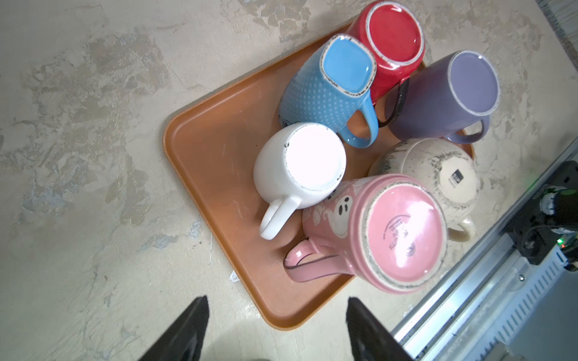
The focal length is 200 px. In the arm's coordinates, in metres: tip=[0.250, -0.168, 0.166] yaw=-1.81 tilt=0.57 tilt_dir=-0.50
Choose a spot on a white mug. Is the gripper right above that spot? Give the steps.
White mug: at (300, 166)
Where the gripper would land: (254, 230)
Gap right in the image ≈ 0.028 m
Gap up in the image ≈ 0.061 m
Image right, in the arm's axes = (cos(yaw), sin(yaw)) = (cos(-1.81), sin(-1.81)) = (-0.237, -0.972)
Image up, in the arm's axes = (-sin(yaw), cos(yaw)) = (0.972, -0.237)
Move = gap right × image right + gap up × image up = 0.028 × (-0.237, -0.972) + 0.061 × (0.972, -0.237) = (0.053, -0.042) m
Goal = tip + move = (0.250, -0.168) + (0.053, -0.042) = (0.303, -0.210) m
Distance to move = √(0.053² + (-0.042)²) = 0.068 m
Lined up (within 0.02 m)? 0.068 ≥ 0.02, so no
